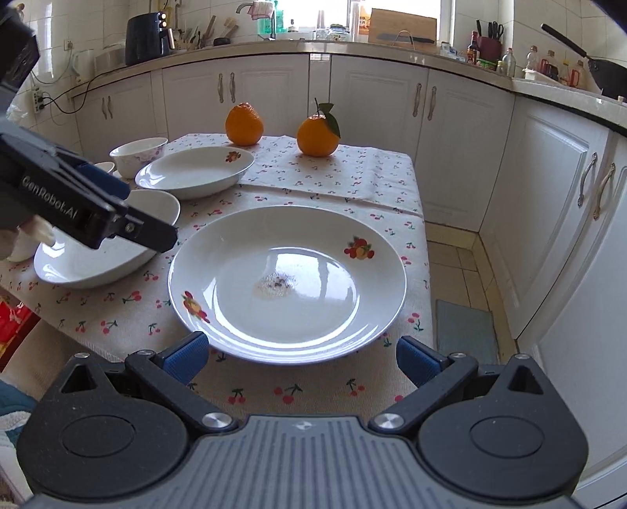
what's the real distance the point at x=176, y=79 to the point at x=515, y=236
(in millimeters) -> 1607 millimeters
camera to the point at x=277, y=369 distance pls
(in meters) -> 0.18 meters
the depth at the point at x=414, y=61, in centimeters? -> 82 centimeters
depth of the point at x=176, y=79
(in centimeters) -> 110 centimeters
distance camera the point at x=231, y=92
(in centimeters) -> 111 centimeters
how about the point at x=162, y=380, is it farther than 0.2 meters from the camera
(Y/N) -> N
